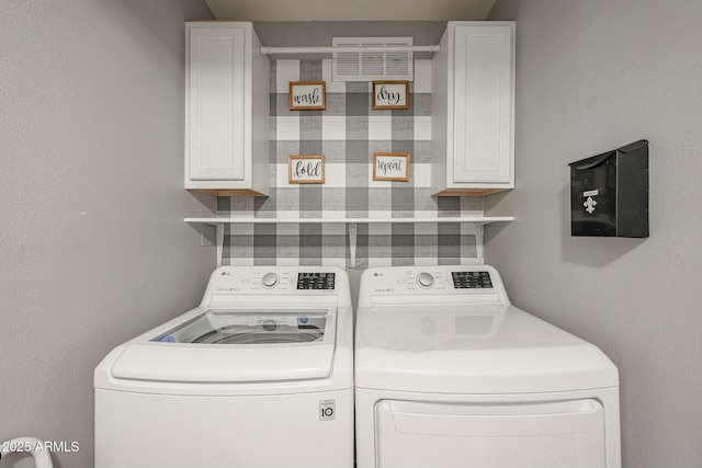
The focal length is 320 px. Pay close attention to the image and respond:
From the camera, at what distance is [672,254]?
2.55 ft

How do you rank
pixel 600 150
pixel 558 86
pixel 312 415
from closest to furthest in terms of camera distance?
pixel 312 415 → pixel 600 150 → pixel 558 86

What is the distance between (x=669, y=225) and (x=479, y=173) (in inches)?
33.4

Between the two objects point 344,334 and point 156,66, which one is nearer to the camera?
point 344,334

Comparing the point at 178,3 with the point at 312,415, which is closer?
the point at 312,415

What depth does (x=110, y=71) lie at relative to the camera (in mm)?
1084

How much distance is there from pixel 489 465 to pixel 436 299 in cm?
77

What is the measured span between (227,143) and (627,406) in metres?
1.80

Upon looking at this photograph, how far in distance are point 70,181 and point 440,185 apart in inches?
59.3

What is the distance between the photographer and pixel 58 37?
90cm

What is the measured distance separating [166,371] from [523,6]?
6.61 feet

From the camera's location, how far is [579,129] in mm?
1104

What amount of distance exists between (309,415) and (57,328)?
0.74m

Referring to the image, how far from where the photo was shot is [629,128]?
90cm

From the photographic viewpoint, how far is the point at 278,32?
6.18ft

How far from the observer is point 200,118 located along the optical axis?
1562mm

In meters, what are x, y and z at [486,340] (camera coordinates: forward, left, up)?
(1.03, -0.44, -0.34)

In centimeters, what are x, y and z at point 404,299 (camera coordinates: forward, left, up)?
(155, -26, -32)

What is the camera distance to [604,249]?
3.25ft

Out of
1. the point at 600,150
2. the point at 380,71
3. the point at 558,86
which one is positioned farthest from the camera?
the point at 380,71

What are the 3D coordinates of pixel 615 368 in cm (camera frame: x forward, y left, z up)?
(84, -70, -36)

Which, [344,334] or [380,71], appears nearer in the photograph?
[344,334]

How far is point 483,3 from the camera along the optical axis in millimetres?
1752
